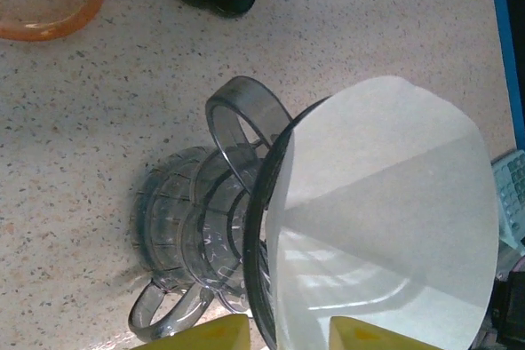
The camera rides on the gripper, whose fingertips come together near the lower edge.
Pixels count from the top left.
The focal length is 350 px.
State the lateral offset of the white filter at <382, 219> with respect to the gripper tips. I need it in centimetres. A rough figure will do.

right by 4

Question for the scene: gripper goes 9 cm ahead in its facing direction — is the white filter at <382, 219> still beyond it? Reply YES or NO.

NO

